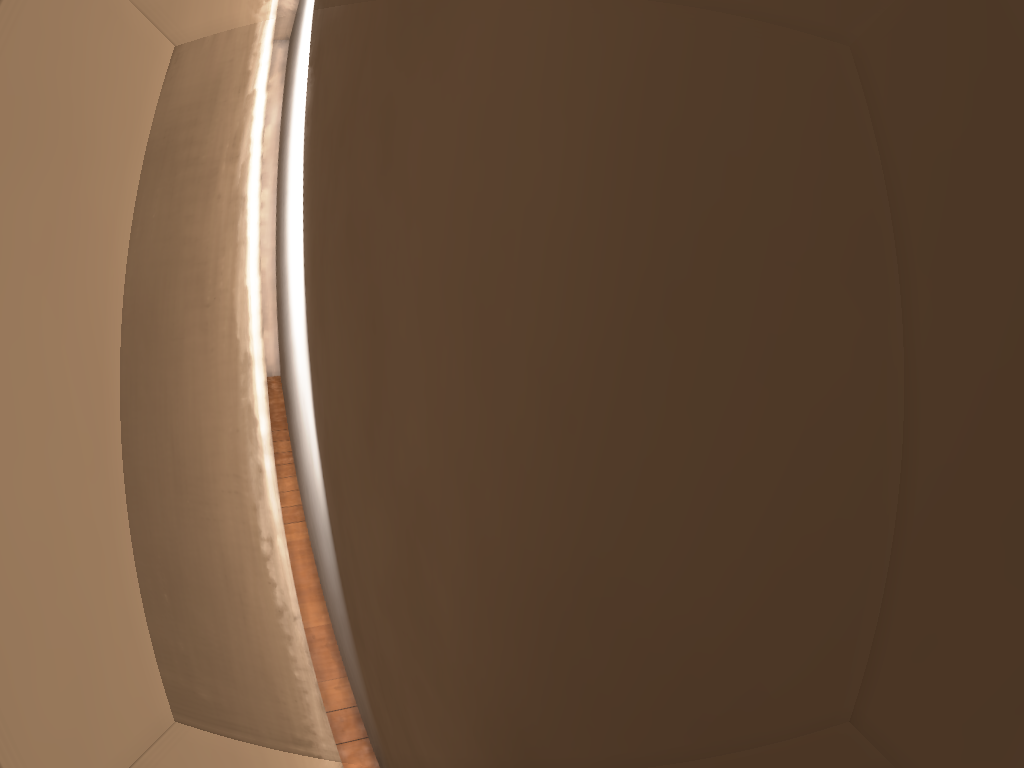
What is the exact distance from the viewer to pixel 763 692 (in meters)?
0.088

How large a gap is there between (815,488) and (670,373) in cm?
4.4

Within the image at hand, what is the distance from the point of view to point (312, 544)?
2.041 metres

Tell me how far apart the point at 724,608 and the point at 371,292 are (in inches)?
13.71

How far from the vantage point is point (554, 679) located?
174 millimetres

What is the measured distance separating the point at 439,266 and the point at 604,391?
135mm

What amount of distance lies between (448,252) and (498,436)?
0.091 metres

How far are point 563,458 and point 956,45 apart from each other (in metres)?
0.147

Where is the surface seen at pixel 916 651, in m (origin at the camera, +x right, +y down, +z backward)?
(0.070, 0.047, -0.058)

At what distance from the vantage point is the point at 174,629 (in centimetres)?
9.2

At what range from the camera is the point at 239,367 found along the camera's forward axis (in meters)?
0.498

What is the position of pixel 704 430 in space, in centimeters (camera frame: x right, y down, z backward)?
(4.2, 1.0, -10.4)

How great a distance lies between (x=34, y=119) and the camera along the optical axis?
0.124 ft

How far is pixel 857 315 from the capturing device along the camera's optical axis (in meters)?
0.070

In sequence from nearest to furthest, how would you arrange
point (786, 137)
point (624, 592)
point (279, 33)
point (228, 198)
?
1. point (786, 137)
2. point (624, 592)
3. point (228, 198)
4. point (279, 33)

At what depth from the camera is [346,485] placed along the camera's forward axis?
63.4 centimetres

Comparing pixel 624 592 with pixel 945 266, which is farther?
pixel 624 592

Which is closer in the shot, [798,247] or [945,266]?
[945,266]

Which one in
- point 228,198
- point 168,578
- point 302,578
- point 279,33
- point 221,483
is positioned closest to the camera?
point 168,578

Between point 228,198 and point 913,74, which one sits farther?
point 228,198

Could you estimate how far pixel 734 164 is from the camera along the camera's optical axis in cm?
8.8

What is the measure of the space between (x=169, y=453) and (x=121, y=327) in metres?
0.054

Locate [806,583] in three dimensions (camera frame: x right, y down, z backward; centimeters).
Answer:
(5.8, 3.9, -8.1)
